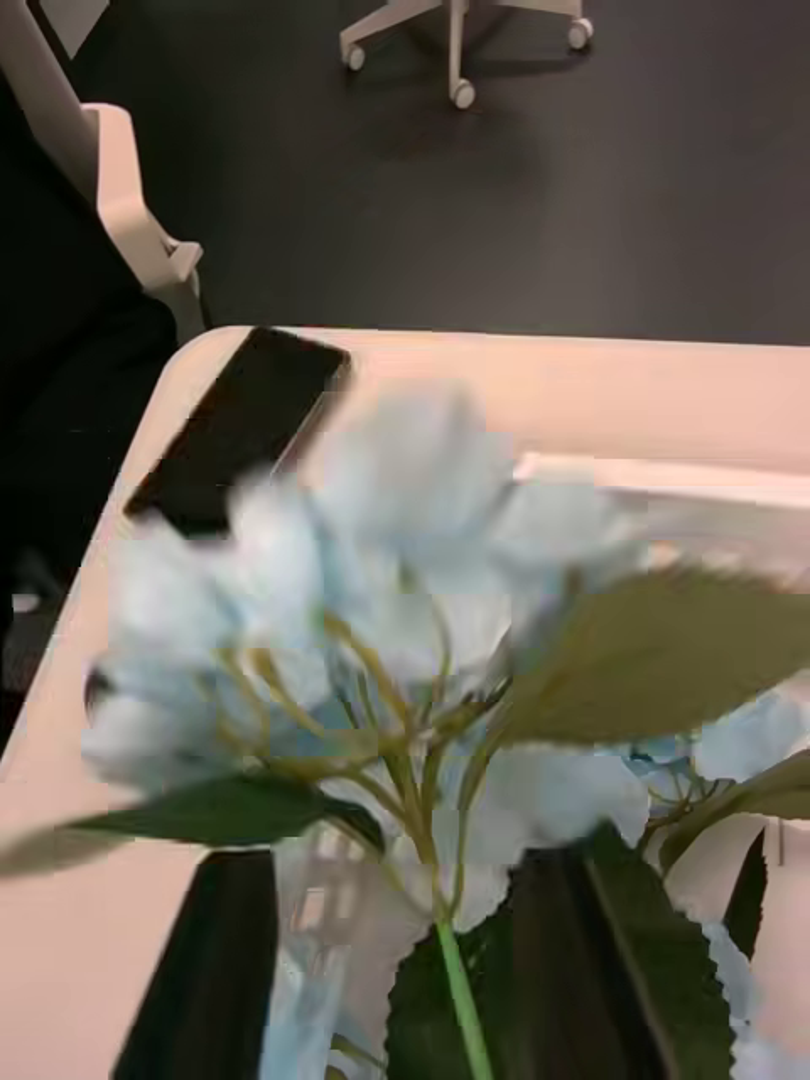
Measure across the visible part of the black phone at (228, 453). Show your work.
Actual size ≈ 15.5 cm
Opposite edges: (176, 526), (309, 342)
Apparent size = √((309 − 176)² + (526 − 342)²) = 227 px
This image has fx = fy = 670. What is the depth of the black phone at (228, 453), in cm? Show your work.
Distance = focal length × actual size ÷ apparent size = 670 × 15.5 ÷ 227 = 45.7 cm
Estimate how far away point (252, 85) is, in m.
1.94
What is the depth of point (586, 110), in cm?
162.8
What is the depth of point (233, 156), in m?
1.80
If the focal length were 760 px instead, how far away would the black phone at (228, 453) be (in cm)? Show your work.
Distance = focal length × actual size ÷ apparent size = 760 × 15.5 ÷ 227 = 51.9 cm
